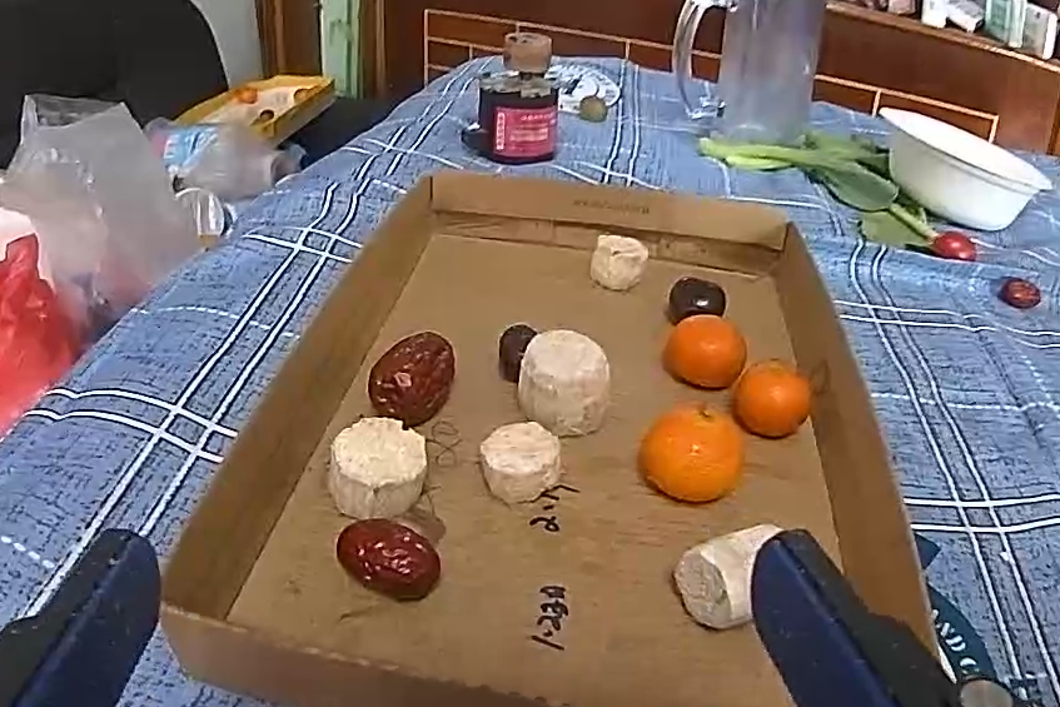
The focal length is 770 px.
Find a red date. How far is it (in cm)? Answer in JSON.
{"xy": [387, 556], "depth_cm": 21.6}
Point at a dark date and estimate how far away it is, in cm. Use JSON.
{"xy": [414, 374], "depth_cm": 28.3}
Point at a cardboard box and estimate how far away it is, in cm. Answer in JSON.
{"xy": [631, 686], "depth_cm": 19.3}
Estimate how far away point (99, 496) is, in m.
0.238
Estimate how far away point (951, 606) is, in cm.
21.1
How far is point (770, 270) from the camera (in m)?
0.400
